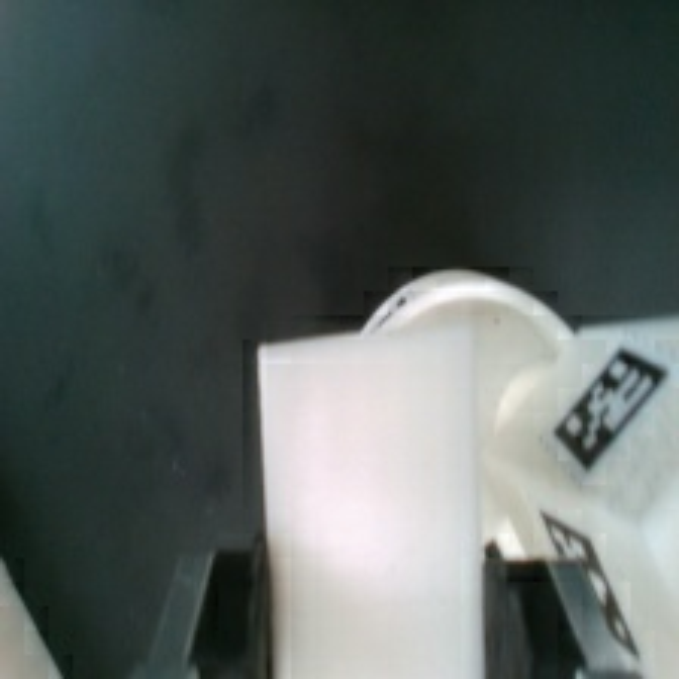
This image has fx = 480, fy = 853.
### closer to camera: the seat at (456, 307) or the point at (7, 165)?
the seat at (456, 307)

### how far away is the point at (322, 156) from the camera in this shot
around 16.7 cm

### How much distance separates the camera from the point at (389, 183)?
around 16.7 cm

### what depth is the point at (289, 53) at
around 16.5 cm

### Estimate how far from the lens the point at (162, 444) is.
around 17.7 cm

### At what distance from the camera does the point at (659, 92) appear?
around 16.2 cm

### Check: the point at (159, 480) nearer than 11 cm to camera?
no

